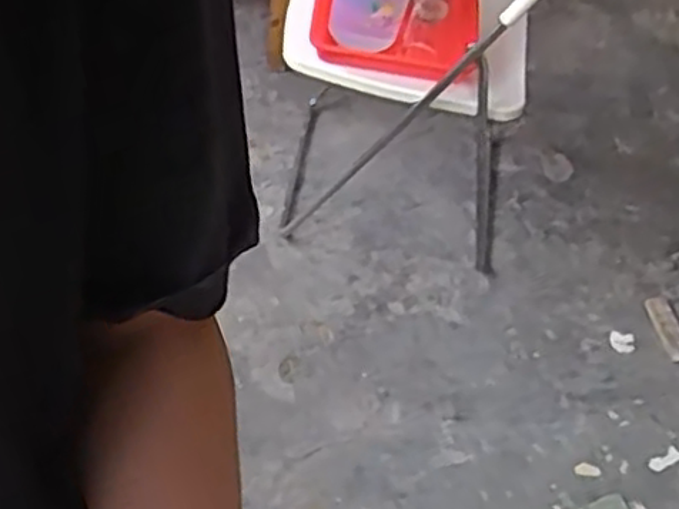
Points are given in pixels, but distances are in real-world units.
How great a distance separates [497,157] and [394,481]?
2.653 ft

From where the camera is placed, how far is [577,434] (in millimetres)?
1619

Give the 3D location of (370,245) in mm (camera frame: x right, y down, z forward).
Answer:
(60, -16, 1801)

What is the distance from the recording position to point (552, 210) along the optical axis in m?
1.941

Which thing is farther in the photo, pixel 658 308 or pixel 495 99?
pixel 658 308

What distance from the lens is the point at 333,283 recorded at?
67.21 inches

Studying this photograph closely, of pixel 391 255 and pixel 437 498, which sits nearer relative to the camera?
pixel 437 498

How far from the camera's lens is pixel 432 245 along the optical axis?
6.016ft

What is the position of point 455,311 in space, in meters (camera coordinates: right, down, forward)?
(0.228, 0.117, 1.745)

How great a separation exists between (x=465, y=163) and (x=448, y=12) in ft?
1.778

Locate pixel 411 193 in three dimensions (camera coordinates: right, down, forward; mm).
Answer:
(154, -135, 1931)

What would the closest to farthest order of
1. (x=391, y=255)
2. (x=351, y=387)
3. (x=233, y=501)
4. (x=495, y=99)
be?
1. (x=233, y=501)
2. (x=495, y=99)
3. (x=351, y=387)
4. (x=391, y=255)

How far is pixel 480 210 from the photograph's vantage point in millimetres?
1867

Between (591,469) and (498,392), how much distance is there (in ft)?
0.687

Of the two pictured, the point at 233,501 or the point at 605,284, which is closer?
the point at 233,501

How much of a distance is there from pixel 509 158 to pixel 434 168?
0.554 feet

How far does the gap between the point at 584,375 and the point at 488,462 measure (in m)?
0.292

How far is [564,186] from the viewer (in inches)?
78.07

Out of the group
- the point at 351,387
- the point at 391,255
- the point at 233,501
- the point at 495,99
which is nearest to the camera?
the point at 233,501

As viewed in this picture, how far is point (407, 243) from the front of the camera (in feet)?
6.021

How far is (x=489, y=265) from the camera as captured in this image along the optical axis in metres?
1.823

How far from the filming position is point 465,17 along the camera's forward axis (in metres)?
1.509

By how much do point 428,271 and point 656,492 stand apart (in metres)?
0.576
